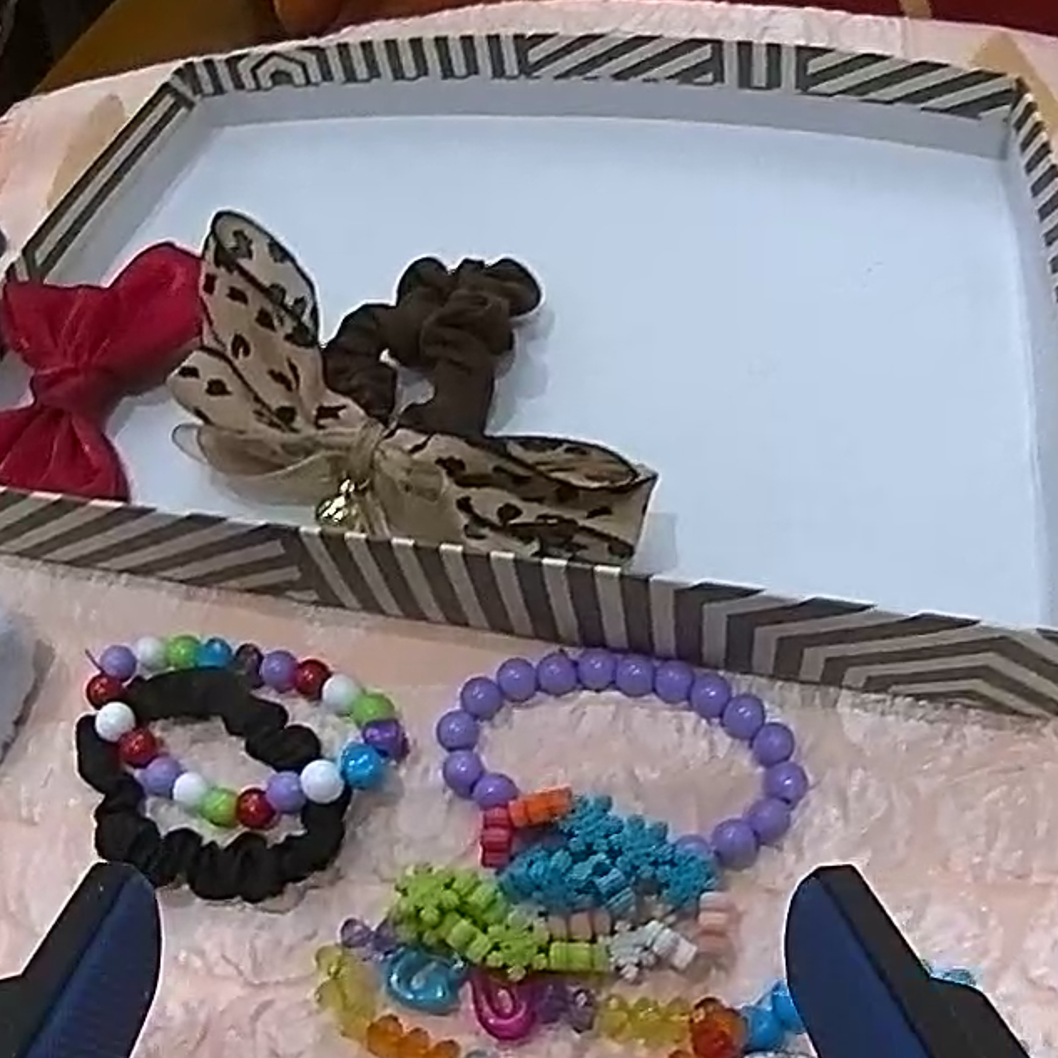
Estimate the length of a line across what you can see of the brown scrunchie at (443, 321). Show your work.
Real size: about 4.1 cm
Edge pixels: (363, 304), (503, 363)
Size in the image = sqrt((503 - 363)^2 + (363 - 304)^2) = 152 px
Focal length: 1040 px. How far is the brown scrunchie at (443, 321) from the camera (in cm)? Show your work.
Distance from the camera = focal length * real size / size in the image = 1040 * 4.1 / 152 = 28.1 cm
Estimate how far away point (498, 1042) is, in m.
0.19
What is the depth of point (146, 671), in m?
0.25
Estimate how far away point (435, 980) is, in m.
0.20
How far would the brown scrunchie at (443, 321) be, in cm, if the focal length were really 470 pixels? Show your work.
Distance from the camera = focal length * real size / size in the image = 470 * 4.1 / 152 = 12.7 cm
